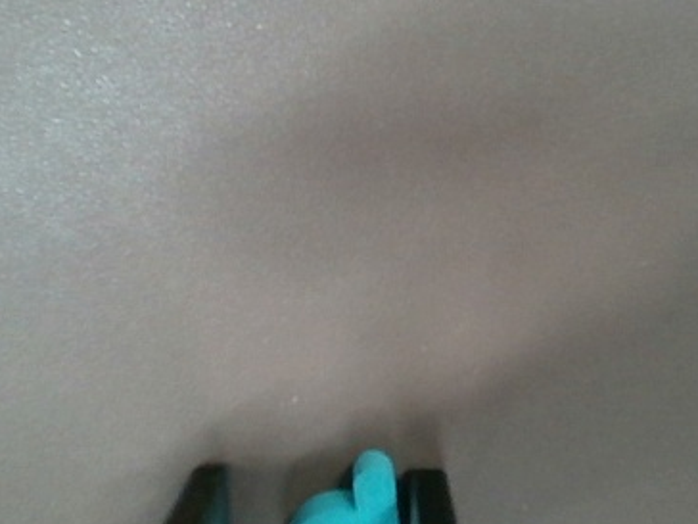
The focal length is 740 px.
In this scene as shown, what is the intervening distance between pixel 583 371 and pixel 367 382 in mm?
44

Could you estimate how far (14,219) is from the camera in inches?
5.82

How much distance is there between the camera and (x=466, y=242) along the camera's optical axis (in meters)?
0.145

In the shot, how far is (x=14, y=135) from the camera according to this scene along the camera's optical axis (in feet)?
0.473

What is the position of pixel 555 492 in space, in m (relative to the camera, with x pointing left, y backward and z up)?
(-0.043, -0.156, -0.048)

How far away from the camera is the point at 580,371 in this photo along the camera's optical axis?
15.0 cm

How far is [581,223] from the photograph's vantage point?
14.3 cm

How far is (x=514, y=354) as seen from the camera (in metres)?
0.149

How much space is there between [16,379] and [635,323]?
0.127m

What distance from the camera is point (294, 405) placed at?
0.154 metres

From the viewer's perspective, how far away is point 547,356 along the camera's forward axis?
149 mm

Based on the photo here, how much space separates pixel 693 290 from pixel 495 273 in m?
0.039

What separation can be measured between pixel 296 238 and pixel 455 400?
4.6 cm

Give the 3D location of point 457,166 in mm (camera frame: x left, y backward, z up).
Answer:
(-21, -142, 18)

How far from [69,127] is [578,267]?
0.336 ft

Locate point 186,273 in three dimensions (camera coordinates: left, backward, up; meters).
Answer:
(0.032, -0.148, -0.002)

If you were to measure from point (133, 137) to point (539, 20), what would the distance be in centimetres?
8.0

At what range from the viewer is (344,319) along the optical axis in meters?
0.149
